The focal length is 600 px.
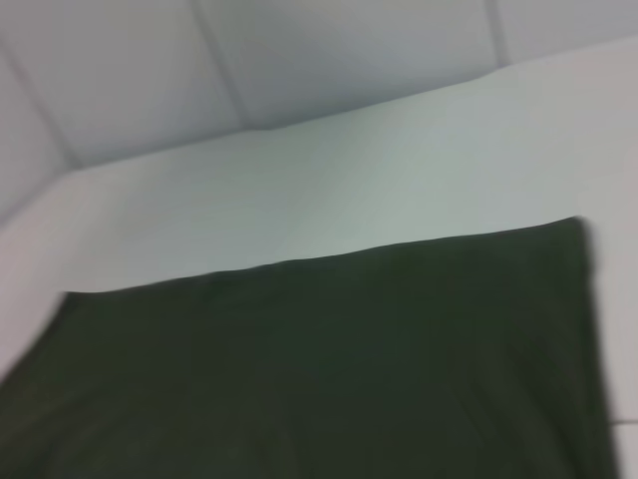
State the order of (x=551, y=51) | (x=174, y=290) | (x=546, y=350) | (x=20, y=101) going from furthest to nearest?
(x=20, y=101), (x=551, y=51), (x=174, y=290), (x=546, y=350)

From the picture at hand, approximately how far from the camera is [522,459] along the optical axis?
1.029 ft

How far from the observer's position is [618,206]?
1.554 feet

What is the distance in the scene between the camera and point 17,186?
103.3cm

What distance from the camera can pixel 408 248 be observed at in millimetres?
519

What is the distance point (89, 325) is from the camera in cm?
59.6

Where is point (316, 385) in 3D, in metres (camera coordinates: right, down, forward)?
(-0.006, 0.099, 0.415)

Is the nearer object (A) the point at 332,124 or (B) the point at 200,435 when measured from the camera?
(B) the point at 200,435

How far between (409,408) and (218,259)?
0.31 meters

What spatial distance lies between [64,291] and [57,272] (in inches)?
2.64

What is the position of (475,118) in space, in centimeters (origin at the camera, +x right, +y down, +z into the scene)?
(17.5, -14.4, 70.8)

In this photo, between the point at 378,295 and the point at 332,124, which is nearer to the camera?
the point at 378,295

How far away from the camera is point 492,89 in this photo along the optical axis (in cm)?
76.7

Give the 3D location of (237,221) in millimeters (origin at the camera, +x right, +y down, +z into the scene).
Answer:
(-99, -24, 689)

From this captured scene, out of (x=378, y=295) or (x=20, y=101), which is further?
(x=20, y=101)

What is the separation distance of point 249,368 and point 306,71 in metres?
0.53

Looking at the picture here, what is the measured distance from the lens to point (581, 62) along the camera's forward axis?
74.4 cm

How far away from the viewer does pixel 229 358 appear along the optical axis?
1.555ft

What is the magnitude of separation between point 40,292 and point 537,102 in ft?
2.01

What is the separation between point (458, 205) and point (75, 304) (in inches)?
16.12

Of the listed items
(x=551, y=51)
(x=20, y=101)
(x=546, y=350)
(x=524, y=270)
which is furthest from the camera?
(x=20, y=101)

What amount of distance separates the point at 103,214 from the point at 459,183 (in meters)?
0.52

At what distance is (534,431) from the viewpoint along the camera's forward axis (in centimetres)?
32.6
